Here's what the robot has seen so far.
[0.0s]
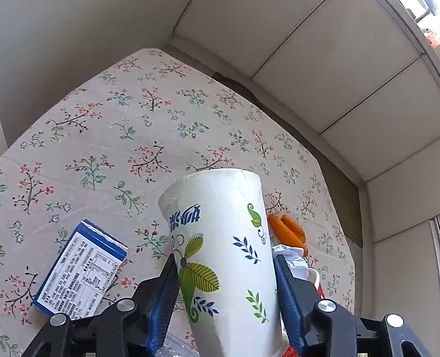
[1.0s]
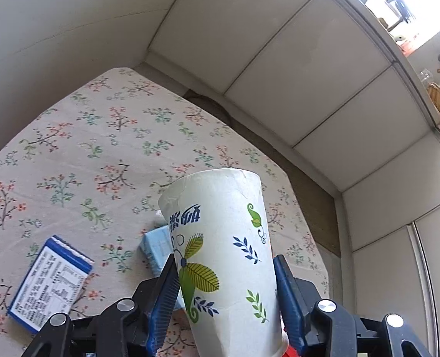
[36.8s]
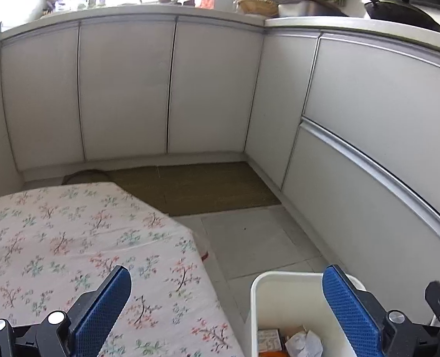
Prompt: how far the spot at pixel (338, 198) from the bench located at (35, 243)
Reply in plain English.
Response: Measured point to point, the spot at pixel (338, 198) and the bench located at (35, 243) are 77.4 cm apart.

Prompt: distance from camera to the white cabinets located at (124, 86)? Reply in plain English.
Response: The depth of the white cabinets located at (124, 86) is 89.0 cm.

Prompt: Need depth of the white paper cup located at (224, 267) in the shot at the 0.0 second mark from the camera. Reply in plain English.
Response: The camera is separated from the white paper cup located at (224, 267) in the shot at the 0.0 second mark by 8.5 cm.

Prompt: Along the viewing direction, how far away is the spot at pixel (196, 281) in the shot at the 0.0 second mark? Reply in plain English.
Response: Along the camera's viewing axis, the spot at pixel (196, 281) in the shot at the 0.0 second mark is 8.5 cm out.

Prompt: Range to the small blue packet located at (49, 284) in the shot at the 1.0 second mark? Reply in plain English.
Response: Measured from the camera, the small blue packet located at (49, 284) in the shot at the 1.0 second mark is 16.5 cm away.

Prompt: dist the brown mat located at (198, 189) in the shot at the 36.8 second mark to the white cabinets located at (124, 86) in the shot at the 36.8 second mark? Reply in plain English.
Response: The direct distance between the brown mat located at (198, 189) in the shot at the 36.8 second mark and the white cabinets located at (124, 86) in the shot at the 36.8 second mark works out to 55.6 cm.

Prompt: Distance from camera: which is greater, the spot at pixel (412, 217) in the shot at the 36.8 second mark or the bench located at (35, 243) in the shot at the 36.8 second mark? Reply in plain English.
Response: Measured from the camera, the farther of the spot at pixel (412, 217) in the shot at the 36.8 second mark and the bench located at (35, 243) in the shot at the 36.8 second mark is the spot at pixel (412, 217) in the shot at the 36.8 second mark.

